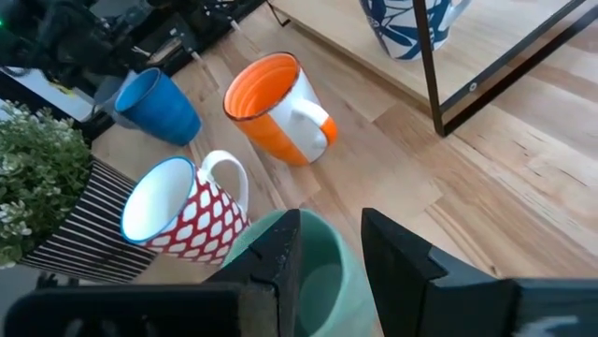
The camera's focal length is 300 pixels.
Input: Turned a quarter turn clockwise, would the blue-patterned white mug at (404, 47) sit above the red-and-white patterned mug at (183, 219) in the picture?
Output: no
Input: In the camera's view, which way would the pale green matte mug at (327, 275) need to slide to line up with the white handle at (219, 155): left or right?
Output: left
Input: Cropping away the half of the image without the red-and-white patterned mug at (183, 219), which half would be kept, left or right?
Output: left
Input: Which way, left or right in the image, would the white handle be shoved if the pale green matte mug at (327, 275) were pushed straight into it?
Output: left
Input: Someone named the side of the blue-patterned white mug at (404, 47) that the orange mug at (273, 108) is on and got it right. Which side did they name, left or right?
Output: left
